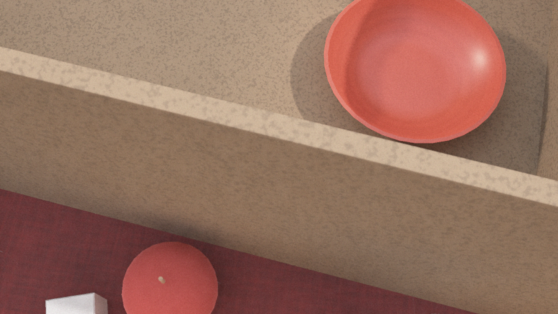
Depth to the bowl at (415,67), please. 47.6 cm.
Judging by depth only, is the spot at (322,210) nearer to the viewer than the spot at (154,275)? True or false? True.
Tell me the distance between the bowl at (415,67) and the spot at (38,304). 33.9 cm.
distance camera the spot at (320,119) 46.1 cm.
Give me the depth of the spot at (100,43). 48.4 cm.
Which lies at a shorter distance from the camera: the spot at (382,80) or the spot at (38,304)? The spot at (38,304).
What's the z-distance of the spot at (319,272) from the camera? 41.9 cm.
